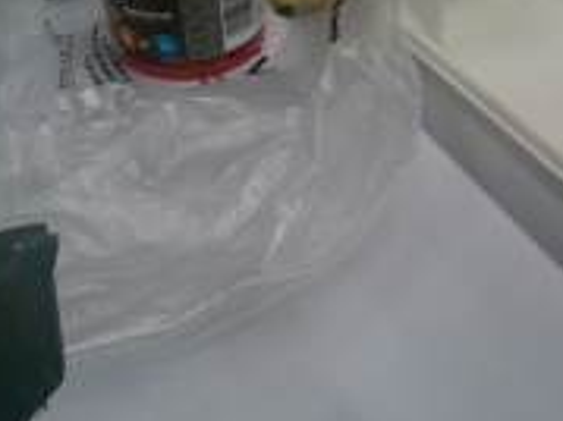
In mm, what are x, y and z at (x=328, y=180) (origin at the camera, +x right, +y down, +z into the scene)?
(13, -8, 181)

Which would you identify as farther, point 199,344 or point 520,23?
point 520,23

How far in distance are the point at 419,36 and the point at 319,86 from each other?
7.6 cm

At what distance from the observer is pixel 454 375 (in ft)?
0.595

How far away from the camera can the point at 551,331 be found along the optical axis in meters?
0.189

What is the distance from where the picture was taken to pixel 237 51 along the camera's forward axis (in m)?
0.275

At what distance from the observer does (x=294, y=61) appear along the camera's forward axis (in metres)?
0.273

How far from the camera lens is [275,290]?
176 mm

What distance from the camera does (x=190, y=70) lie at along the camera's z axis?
271 mm

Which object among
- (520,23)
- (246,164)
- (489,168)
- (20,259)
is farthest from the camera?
(520,23)

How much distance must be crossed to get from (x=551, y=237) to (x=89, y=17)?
0.691 feet

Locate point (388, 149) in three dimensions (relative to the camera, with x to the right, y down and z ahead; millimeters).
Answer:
(30, -17, 193)

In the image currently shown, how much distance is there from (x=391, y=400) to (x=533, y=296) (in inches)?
2.16

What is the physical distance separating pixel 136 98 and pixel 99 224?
5.6 centimetres

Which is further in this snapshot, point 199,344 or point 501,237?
point 501,237

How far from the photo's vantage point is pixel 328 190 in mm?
180

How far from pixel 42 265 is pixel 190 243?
104mm

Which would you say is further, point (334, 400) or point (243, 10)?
point (243, 10)

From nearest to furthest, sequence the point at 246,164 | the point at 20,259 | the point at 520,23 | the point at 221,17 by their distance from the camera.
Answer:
the point at 20,259 → the point at 246,164 → the point at 221,17 → the point at 520,23

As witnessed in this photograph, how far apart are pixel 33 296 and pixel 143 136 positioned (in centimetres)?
13.4

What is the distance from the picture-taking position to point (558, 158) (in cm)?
19.8

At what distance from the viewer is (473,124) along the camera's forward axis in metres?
0.228

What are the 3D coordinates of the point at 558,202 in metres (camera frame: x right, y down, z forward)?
(0.085, -0.002, 0.205)
